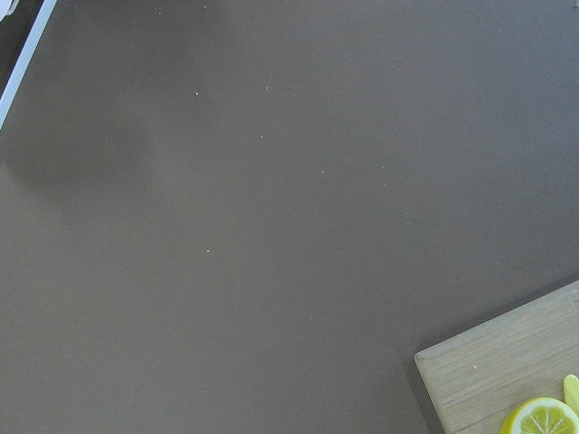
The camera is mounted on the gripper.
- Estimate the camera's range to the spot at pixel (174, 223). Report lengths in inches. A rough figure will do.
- roughly 16 in
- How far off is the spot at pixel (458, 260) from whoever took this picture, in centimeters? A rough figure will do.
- roughly 41 cm
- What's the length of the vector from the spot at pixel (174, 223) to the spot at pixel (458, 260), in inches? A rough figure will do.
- roughly 10 in
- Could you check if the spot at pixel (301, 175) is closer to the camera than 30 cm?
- no
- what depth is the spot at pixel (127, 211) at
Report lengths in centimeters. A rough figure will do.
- roughly 40 cm
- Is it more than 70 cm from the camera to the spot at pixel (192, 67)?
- no
